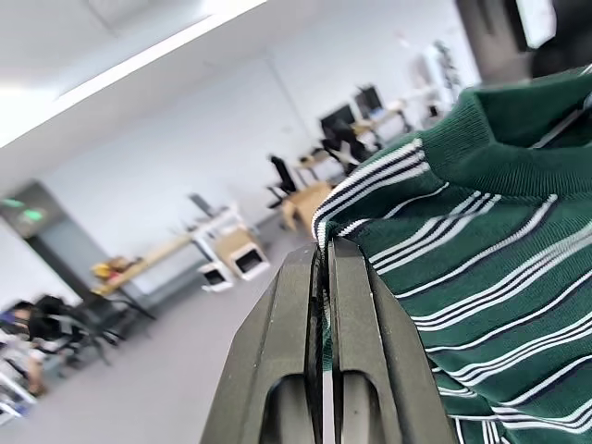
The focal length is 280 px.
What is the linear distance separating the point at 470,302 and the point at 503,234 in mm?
34

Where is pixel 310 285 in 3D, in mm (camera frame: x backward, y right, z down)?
(-72, 1, 12)

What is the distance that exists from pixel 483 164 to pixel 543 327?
0.302 ft

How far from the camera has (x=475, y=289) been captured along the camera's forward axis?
4.79 inches

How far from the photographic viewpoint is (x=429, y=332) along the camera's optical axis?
0.119 m

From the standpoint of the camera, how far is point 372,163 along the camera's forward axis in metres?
0.101

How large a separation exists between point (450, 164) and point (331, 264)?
0.058m

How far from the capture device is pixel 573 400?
0.128m

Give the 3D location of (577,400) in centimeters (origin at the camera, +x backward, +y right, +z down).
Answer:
(-12.7, 12.7, 7.6)

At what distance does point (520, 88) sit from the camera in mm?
97

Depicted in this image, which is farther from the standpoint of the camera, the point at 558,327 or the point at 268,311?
the point at 558,327

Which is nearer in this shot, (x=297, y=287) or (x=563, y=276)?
(x=297, y=287)

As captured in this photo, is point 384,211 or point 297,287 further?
point 384,211

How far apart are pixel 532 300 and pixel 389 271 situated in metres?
0.071

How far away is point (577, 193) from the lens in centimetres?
9.8

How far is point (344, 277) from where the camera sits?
0.072 m

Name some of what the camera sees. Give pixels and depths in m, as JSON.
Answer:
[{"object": "T-shirt", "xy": [481, 231], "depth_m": 0.110}]

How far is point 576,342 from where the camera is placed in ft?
0.442
